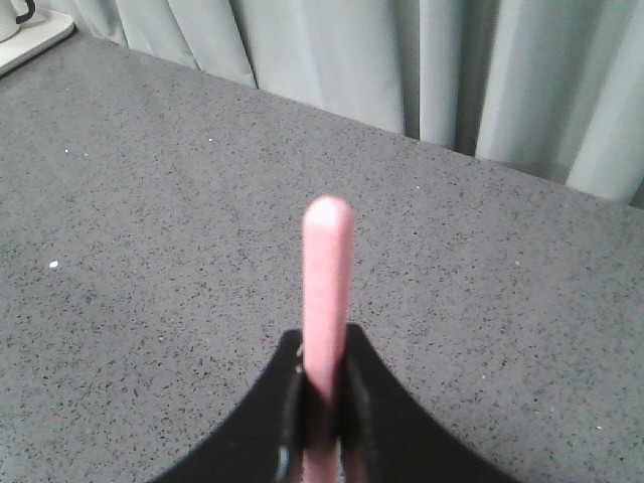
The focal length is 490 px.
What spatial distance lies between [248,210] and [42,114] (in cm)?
33.2

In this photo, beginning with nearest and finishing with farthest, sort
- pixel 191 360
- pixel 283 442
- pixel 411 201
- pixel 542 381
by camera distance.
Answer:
pixel 283 442
pixel 542 381
pixel 191 360
pixel 411 201

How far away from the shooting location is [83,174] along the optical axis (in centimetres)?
52.9

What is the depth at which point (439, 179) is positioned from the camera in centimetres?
47.0

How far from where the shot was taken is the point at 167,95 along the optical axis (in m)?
0.61

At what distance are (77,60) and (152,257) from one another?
1.317 ft

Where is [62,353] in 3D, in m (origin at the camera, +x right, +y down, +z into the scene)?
(-0.199, 0.096, 0.389)

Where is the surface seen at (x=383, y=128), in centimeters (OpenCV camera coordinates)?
(6.9, -10.8, 52.6)

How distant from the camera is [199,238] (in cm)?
45.3

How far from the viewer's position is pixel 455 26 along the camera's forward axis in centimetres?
42.1

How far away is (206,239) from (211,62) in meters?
0.27

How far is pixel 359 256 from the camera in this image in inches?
16.59

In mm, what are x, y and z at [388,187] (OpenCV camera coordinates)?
(66, -40, 470)

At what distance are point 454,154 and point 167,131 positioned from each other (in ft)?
1.04

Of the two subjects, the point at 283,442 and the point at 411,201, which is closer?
the point at 283,442

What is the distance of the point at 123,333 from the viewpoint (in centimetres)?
39.5

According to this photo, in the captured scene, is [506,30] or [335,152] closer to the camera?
[506,30]

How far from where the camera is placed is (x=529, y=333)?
35.9 cm

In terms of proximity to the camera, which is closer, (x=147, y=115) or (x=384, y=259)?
(x=384, y=259)

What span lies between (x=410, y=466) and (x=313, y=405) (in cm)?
3.9

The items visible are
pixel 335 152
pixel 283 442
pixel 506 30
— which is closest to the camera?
pixel 283 442

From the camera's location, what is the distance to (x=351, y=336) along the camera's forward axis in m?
0.11

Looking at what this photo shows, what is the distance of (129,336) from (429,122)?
339mm
